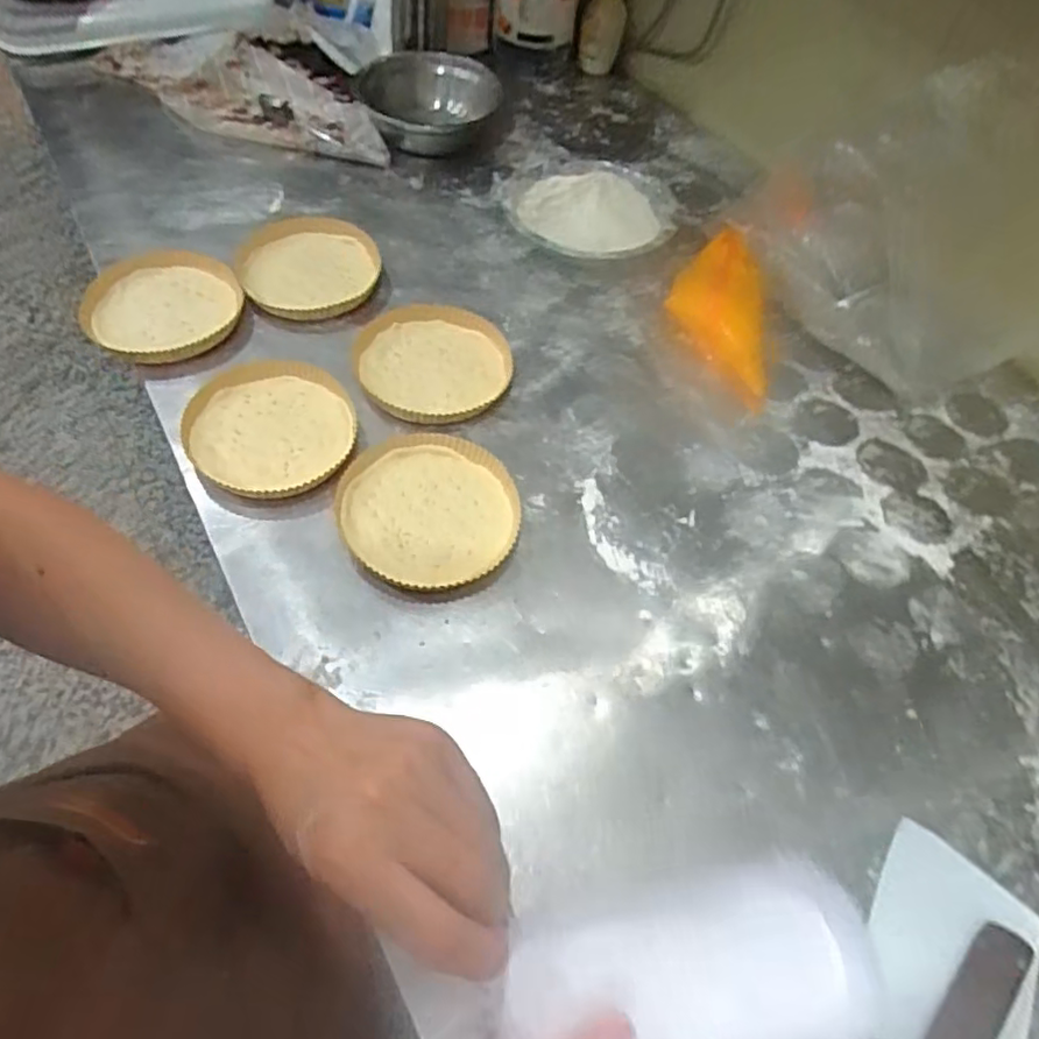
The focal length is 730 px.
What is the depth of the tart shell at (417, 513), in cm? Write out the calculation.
Edge pixels: (334, 513), (522, 513)
True span: about 15.7 cm
Apparent span = 522 - 334 = 188 px
Depth = focal length * true span / apparent span = 730 * 15.7 / 188 = 61.0 cm
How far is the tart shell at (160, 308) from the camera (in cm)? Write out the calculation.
Edge pixels: (79, 305), (244, 305)
True span: about 16.2 cm
Apparent span = 244 - 79 = 165 px
Depth = focal length * true span / apparent span = 730 * 16.2 / 165 = 71.7 cm
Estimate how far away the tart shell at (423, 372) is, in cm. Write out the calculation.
Edge pixels: (352, 365), (514, 365)
True span: about 15.4 cm
Apparent span = 514 - 352 = 162 px
Depth = focal length * true span / apparent span = 730 * 15.4 / 162 = 69.4 cm
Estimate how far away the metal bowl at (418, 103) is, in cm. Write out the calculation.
Edge pixels: (353, 90), (503, 90)
True span: about 19.7 cm
Apparent span = 503 - 353 = 150 px
Depth = focal length * true span / apparent span = 730 * 19.7 / 150 = 95.9 cm
